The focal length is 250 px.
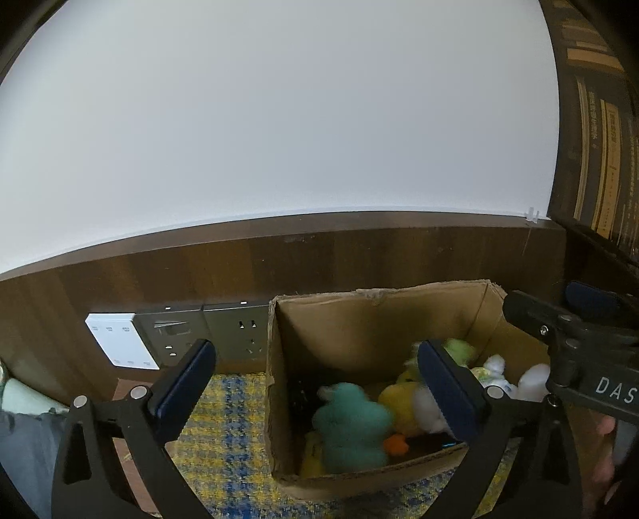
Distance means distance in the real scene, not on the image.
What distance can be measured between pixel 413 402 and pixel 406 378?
0.135ft

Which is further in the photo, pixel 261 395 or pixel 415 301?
pixel 261 395

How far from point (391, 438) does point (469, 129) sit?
0.343 metres

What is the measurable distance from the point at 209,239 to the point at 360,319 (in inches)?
5.99

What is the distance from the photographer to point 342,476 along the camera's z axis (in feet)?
0.277

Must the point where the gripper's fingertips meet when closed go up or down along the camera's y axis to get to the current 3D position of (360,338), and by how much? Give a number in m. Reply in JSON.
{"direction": "down", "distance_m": 0.032}

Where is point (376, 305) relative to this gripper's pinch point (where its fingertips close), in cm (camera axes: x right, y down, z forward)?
(5.4, -0.3, 8.4)

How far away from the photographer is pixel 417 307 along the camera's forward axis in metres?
0.222

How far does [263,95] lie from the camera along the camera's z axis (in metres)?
0.173

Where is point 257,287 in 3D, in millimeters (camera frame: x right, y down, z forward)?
(-54, 15, 220)

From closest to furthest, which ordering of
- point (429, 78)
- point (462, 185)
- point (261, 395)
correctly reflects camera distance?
point (429, 78) → point (462, 185) → point (261, 395)

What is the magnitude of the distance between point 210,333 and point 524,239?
409 mm

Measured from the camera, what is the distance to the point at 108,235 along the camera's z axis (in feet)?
0.670

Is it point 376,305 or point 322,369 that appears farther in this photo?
point 322,369

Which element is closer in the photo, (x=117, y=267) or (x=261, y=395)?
(x=117, y=267)

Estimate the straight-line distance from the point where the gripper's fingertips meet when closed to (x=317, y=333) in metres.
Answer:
0.096

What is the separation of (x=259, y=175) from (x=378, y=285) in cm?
15.5

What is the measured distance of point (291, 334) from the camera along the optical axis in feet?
0.726

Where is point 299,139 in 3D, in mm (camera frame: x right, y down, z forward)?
(-16, -118, 200)

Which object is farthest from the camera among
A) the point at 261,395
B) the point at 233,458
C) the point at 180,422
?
the point at 261,395

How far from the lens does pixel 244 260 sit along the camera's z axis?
20.5cm

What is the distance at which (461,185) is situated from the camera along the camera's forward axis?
245 mm

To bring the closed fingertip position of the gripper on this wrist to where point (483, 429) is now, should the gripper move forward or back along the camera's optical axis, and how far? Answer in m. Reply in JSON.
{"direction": "back", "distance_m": 0.082}

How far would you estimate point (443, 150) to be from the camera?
0.221 m

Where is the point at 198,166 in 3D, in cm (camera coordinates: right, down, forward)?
(-11.0, -9.7, 19.5)

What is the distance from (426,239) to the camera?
22.1 centimetres

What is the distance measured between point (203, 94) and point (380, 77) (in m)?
0.165
